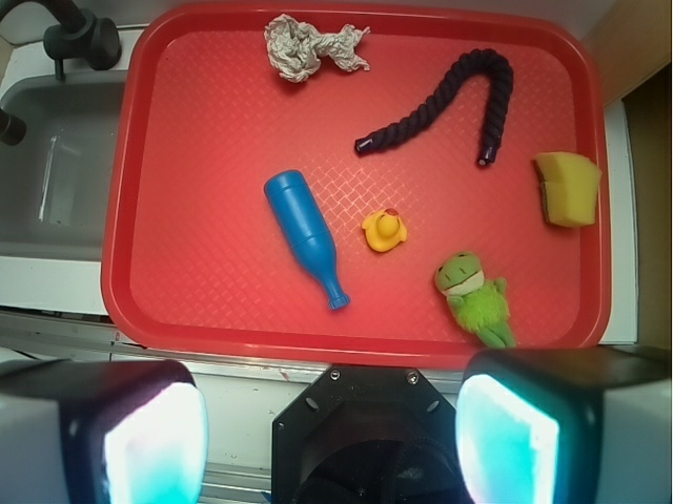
What's the distance between pixel (620, 300) and pixel (548, 245)? Use centimetres. Format: JSON
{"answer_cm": 8.3}

I want to know how far pixel (548, 245) is from the camera. Use centimetres. Format: JSON
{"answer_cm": 27.7}

Say which is more distant from the camera: pixel (94, 78) or pixel (620, 300). Format: JSON
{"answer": "pixel (94, 78)"}

Is the camera more than 40 centimeters away from pixel (57, 252)? Format: JSON
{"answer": false}

I want to know how far pixel (629, 168) is from the camera. Use centimetres. Format: JSON
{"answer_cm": 28.7}

